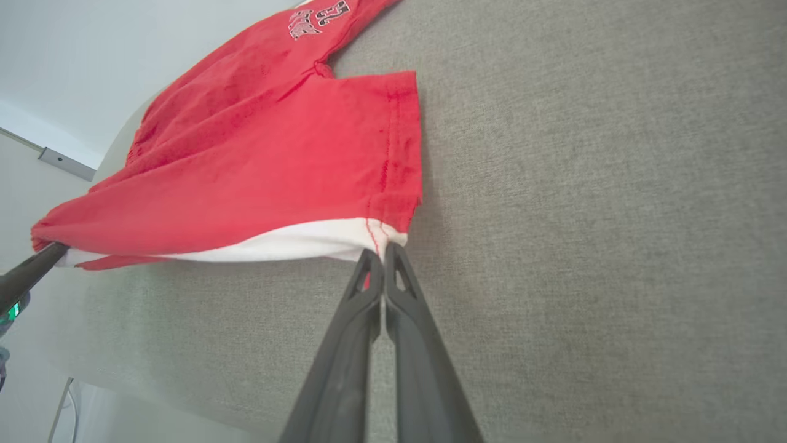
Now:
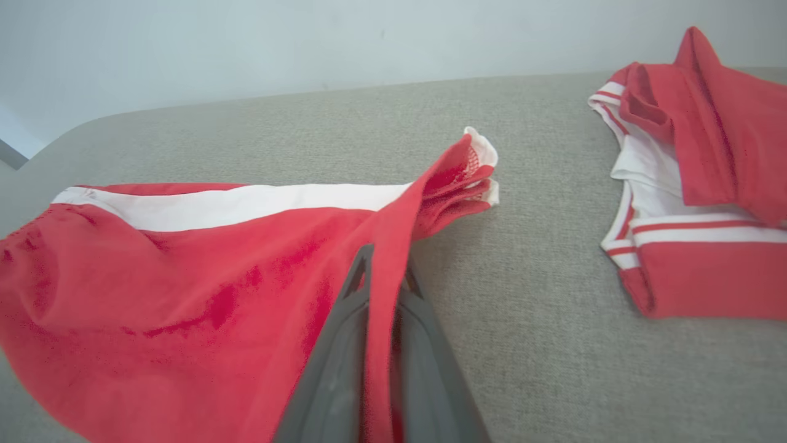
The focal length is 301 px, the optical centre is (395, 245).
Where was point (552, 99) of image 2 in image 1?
out of view
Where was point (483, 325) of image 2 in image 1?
[504, 24]
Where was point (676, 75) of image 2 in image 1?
out of view
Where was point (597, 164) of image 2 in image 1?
out of view
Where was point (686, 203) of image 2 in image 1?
out of view
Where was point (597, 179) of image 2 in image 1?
out of view
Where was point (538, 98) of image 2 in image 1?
out of view
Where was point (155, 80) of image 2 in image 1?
[172, 44]
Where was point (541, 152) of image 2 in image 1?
out of view
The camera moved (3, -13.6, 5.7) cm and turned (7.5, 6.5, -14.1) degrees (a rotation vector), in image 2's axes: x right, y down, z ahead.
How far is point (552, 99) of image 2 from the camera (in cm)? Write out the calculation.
Match in image 1: out of view, so can't triangulate
Estimated depth ≈ 25.4 cm
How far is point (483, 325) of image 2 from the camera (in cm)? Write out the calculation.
Match in image 1: (504, 24)
Lens distortion: small
Without the rotation = (504, 24) rotated by (-7.5, -6.5, 14.1) degrees = (500, 111)
Disparity in y = 111 − 325 = -214 px
Pixels from centre = 111 − 245 = -134 px
Depth = (focal length × move down − pixels from centre × move ahead) / disparity = (301 × (-13.6) − (-134) × 5.7) / (-214) = (-4093.6 − (-763.8)) / (-214) = -3329.8 / (-214) = 15.6 cm
